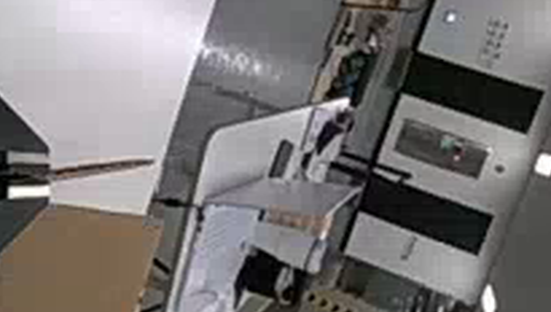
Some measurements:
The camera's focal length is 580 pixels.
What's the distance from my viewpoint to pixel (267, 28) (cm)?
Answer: 322.5 centimeters from the camera.
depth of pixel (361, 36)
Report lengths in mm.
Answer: Looks like 5154 millimeters.
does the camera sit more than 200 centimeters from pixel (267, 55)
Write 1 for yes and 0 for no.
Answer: 1
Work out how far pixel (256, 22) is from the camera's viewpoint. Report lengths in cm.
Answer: Around 306.6 centimeters.
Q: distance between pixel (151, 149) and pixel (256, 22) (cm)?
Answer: About 255.7 centimeters.
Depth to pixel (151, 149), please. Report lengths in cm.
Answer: Roughly 60.2 centimeters.
